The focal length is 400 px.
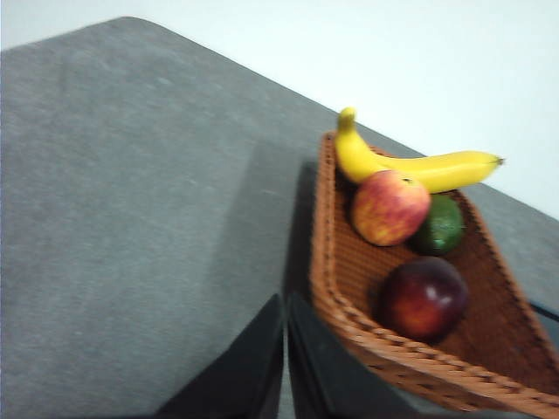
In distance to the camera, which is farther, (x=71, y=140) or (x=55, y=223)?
(x=71, y=140)

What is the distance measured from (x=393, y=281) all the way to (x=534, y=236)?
0.51 meters

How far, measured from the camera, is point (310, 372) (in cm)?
8.1

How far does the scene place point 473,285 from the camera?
1.210ft

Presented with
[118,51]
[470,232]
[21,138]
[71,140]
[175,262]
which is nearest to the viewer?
[175,262]

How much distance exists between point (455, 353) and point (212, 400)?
309 mm

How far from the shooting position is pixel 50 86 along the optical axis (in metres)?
0.38

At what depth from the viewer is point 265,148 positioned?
1.581 feet

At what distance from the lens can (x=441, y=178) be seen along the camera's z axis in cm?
42.5

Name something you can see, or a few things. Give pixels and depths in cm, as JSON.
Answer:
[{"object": "brown woven wicker basket", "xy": [367, 335], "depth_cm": 22.0}]

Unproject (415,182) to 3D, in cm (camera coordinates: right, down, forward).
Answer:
(12.3, -2.6, 37.9)

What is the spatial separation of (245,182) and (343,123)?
11.3 centimetres

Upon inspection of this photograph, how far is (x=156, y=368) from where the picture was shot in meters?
0.22

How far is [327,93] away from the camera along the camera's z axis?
27.86 inches

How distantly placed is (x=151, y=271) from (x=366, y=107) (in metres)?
0.56

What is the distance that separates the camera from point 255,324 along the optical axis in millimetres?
100

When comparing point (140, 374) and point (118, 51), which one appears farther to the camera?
point (118, 51)

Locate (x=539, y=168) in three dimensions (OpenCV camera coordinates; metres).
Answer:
(0.484, -0.079, 0.762)
